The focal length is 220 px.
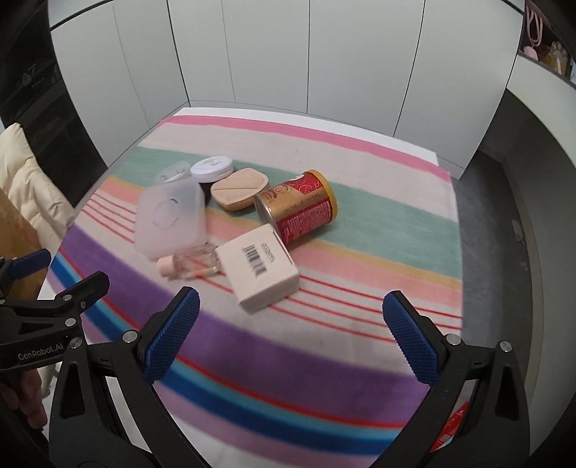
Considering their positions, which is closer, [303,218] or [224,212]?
[303,218]

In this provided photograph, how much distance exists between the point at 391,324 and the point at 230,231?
18.2cm

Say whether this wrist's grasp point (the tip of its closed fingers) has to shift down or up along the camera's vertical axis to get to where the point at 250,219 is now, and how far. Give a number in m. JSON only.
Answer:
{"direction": "up", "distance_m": 0.044}

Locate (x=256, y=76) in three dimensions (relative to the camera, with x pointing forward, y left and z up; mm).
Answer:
(981, 171, 803)

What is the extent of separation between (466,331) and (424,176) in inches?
26.10

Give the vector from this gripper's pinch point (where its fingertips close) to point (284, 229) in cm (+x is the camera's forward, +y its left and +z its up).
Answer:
(5.6, 0.5, 3.4)

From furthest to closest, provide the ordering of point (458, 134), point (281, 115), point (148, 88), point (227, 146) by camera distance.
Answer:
1. point (148, 88)
2. point (458, 134)
3. point (281, 115)
4. point (227, 146)

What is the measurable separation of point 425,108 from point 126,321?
1.16m

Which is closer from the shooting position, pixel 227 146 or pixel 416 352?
pixel 416 352

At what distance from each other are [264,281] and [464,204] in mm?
1126

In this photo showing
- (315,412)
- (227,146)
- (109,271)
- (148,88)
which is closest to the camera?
(315,412)

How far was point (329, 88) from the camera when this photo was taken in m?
0.90

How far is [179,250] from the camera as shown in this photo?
0.19 m

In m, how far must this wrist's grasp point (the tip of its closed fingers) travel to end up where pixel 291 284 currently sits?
0.04

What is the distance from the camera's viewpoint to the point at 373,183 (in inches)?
10.52

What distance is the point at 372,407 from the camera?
13.0cm

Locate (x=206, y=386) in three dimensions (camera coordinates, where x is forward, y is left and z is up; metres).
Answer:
(0.144, 0.070, -0.136)

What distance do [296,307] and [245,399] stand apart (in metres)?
0.10

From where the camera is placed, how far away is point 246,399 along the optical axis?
0.456 ft

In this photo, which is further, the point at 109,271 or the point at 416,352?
the point at 109,271

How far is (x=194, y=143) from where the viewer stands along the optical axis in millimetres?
328

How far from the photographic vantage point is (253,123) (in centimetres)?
35.2

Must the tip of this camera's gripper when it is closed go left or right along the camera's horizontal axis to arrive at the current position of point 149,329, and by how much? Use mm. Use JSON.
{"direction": "left", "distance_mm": 57}

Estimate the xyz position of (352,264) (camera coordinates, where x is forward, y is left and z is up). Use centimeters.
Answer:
(20.7, -6.2, -3.6)

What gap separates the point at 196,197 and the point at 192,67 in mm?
1374

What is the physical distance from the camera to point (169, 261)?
0.19 meters

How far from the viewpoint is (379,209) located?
0.24m
